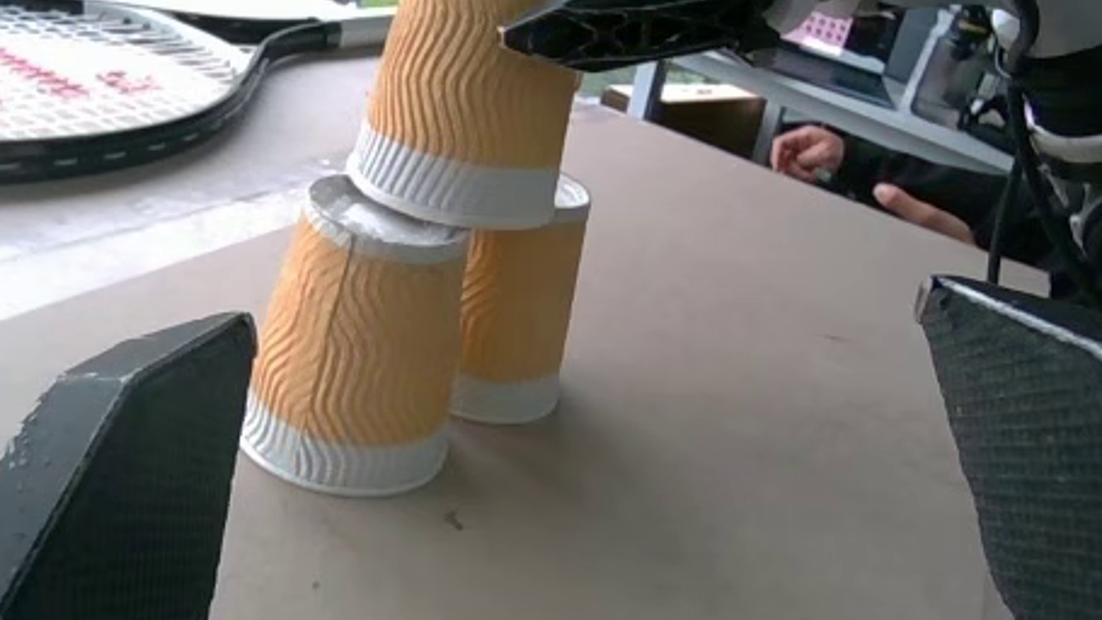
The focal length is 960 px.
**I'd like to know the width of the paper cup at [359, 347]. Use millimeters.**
59 mm

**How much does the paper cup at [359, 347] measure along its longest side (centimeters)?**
8.7 cm

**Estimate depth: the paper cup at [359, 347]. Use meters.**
0.288 m

